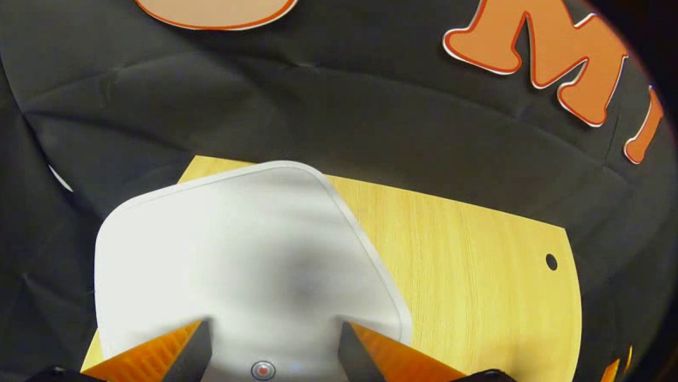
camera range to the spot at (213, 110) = 407 mm.
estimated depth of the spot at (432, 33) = 281 mm.
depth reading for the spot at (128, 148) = 448 mm.
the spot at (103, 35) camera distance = 243 mm.
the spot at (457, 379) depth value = 76 mm.
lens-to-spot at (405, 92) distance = 370 mm.
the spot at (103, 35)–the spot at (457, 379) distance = 571 mm.
